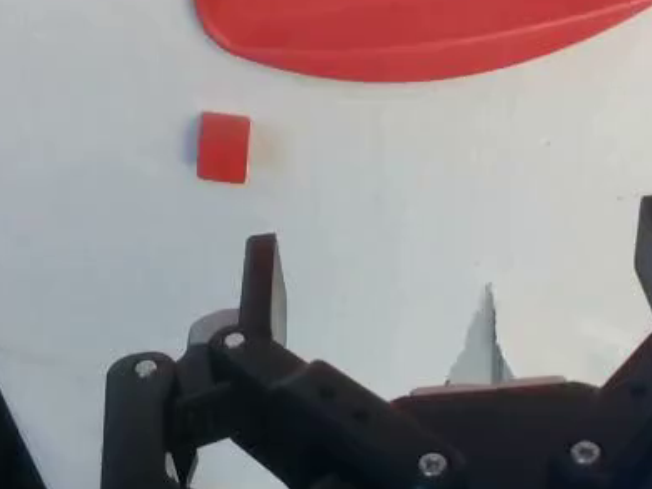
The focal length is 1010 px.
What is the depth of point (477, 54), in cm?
55.0
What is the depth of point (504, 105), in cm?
59.9
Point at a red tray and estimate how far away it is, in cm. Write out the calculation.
Position in the image: (434, 7)
Edge pixels: (197, 15), (634, 15)
Span in pixels = 634 - 197 = 437 px
Real span ~ 22.9 cm
Distance from the camera = focal length * real span / span in pixels = 1010 * 22.9 / 437 = 52.9 cm
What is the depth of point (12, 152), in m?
0.630
